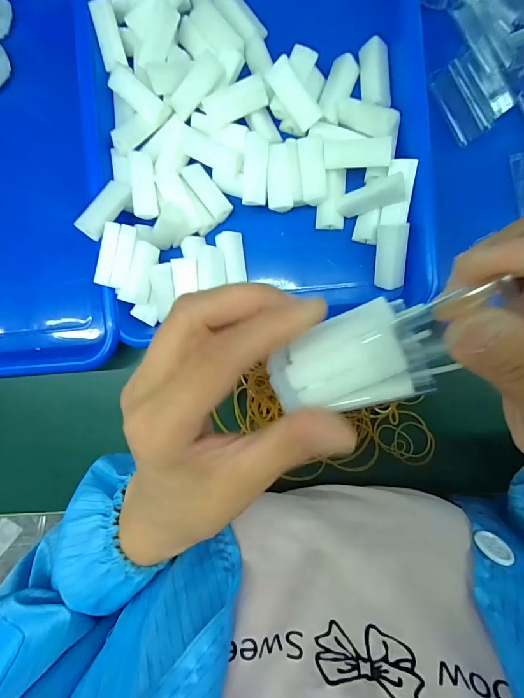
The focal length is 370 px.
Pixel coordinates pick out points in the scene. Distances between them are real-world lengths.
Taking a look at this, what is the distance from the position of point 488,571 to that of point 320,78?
0.341 m

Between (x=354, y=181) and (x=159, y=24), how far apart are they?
18.0cm

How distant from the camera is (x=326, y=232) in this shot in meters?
0.291

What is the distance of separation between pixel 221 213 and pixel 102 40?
0.529 ft

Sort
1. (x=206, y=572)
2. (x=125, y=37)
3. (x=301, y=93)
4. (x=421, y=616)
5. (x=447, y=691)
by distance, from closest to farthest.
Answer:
(x=447, y=691) → (x=421, y=616) → (x=206, y=572) → (x=301, y=93) → (x=125, y=37)

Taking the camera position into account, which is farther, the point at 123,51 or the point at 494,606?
the point at 123,51

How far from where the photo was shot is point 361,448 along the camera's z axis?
0.301 m

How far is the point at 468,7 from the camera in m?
0.265

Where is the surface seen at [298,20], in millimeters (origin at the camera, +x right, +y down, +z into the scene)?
(28, -252, 287)

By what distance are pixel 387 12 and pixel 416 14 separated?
0.068ft

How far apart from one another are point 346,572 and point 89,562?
0.143 meters

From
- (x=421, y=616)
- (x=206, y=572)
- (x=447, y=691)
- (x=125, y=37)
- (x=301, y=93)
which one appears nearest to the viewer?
(x=447, y=691)

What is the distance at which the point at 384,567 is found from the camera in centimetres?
20.0

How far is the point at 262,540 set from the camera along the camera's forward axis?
0.700 feet

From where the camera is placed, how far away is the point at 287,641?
0.552ft

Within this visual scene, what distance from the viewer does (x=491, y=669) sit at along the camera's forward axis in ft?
0.523

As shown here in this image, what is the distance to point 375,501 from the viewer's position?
24.4 cm

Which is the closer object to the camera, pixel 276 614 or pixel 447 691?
pixel 447 691

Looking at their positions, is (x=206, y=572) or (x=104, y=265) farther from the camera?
(x=104, y=265)

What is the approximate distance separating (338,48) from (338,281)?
0.175 m

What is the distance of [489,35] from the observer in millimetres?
265

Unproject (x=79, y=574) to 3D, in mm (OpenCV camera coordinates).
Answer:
(-104, 129, 214)

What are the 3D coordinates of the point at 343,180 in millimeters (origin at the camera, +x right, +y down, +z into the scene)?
(62, -129, 285)
